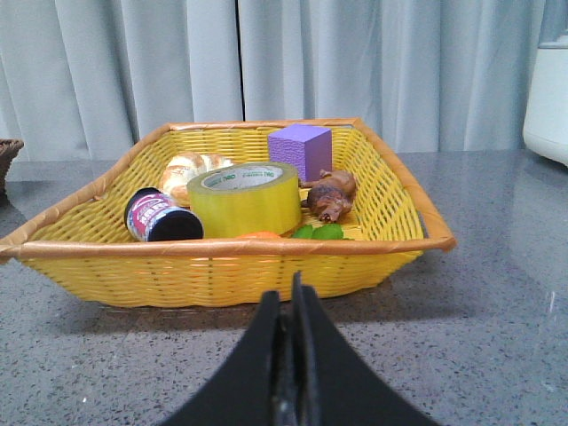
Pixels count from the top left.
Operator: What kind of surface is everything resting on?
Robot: a gray speckled surface
Operator: Does the direction the gripper faces take it within 0.05 meters of the small can near 158,217? Return JSON.
Robot: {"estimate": false}
Operator: does the gripper's pointing line pass within 0.04 meters of the yellow basket near 223,267
Return JSON.
Robot: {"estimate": false}
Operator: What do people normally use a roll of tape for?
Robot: It is used to stick things together or seal packages.
Operator: In this image, how far are the gripper's fingertips from the point near 188,169 in m? Return JSON.
Robot: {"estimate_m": 0.403}
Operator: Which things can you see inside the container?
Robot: roll of tape, small can, purple block, brown lumpy object, pale round object, bits of orange and green
